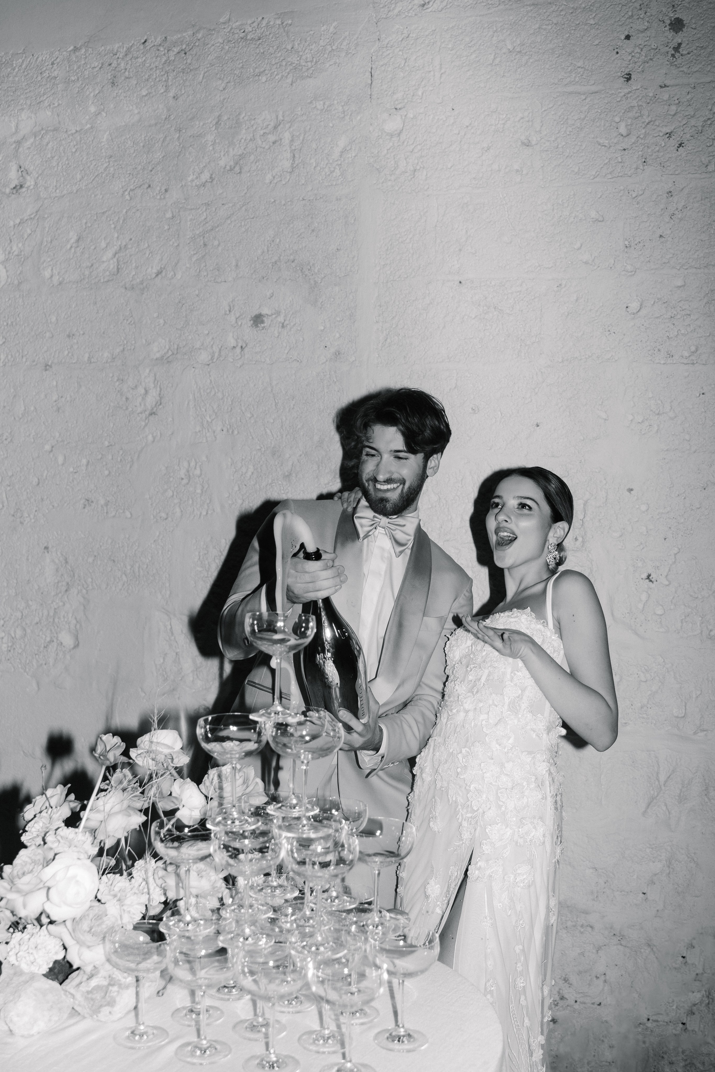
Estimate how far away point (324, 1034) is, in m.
1.591
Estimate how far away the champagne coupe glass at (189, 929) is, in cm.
177.4
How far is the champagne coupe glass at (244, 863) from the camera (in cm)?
163.2
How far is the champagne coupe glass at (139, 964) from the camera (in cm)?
170.0
